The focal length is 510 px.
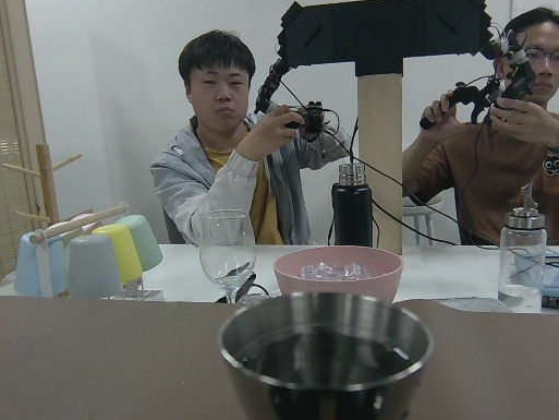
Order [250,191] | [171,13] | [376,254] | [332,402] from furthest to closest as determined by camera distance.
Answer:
[171,13] → [250,191] → [376,254] → [332,402]

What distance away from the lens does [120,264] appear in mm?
763

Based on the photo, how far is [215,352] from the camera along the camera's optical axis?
467mm

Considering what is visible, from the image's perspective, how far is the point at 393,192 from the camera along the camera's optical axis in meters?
1.122

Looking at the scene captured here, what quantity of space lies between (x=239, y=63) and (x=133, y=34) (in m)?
1.362

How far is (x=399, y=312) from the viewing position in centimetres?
21.9

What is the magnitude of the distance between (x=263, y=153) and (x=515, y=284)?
654mm

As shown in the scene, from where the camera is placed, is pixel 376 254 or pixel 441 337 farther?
pixel 376 254

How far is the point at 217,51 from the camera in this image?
135.9 centimetres

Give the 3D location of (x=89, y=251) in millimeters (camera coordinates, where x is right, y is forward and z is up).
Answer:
(-262, 701, -57)

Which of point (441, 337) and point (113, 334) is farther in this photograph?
point (113, 334)

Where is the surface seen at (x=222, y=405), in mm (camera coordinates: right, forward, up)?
(-43, 379, -148)

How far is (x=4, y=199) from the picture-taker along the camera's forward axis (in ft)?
5.672

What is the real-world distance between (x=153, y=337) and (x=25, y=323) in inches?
6.50

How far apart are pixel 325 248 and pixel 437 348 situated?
410 millimetres

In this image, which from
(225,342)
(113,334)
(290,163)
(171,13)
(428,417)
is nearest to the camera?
(225,342)

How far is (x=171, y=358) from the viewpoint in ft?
1.505

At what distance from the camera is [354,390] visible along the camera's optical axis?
0.154 meters

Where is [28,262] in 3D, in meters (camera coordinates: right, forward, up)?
(-0.356, 0.717, -0.074)

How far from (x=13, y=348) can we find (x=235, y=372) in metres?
0.404

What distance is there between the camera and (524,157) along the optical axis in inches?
55.11

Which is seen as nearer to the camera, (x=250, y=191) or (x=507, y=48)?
(x=507, y=48)

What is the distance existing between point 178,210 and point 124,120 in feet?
4.625
